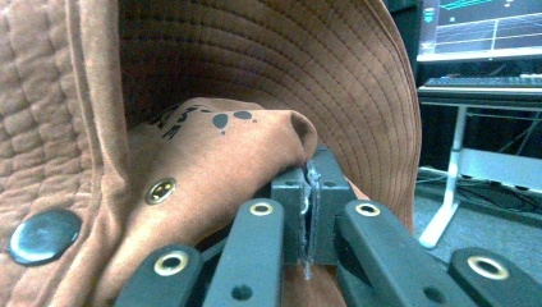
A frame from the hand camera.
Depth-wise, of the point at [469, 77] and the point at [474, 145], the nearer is the point at [469, 77].
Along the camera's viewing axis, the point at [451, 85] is 1.06 metres out.
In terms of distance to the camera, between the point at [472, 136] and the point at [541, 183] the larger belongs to the point at [472, 136].
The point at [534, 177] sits 1.29 metres from the camera.
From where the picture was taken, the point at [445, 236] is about 1.41 metres away.
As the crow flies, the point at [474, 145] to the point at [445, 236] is 0.59 metres.
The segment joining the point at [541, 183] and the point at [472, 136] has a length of 0.40 metres.
